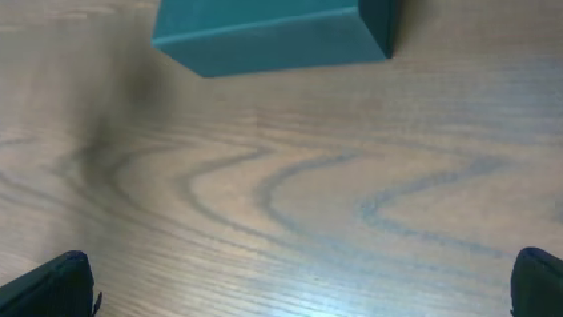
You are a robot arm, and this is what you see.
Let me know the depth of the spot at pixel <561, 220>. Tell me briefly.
Roughly 274 mm.
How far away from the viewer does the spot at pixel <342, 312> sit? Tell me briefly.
Maybe 331 mm.
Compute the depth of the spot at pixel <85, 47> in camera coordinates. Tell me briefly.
584 mm.
